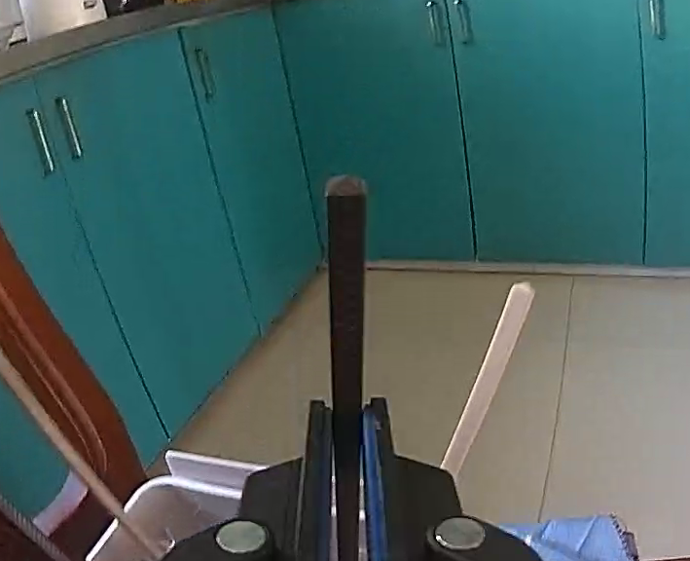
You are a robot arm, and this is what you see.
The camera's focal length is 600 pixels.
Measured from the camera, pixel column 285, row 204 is 147.2 cm away.
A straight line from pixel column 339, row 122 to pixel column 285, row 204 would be 24.4 cm long.
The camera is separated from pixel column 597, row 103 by 120.2 cm.
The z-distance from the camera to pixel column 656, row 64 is 110.6 cm.
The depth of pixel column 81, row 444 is 34.8 cm.
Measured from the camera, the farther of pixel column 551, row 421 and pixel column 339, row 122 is pixel column 339, row 122.
